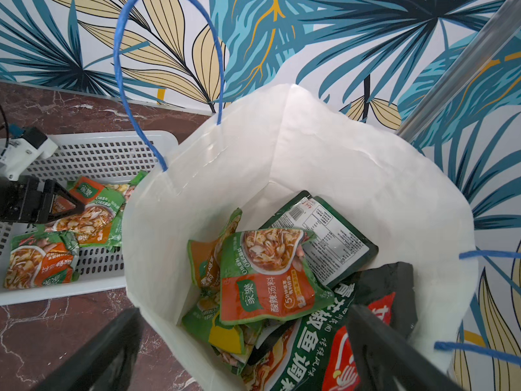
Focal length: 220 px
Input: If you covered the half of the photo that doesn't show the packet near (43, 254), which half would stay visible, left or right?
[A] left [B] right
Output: A
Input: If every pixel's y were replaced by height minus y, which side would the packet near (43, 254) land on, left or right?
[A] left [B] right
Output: A
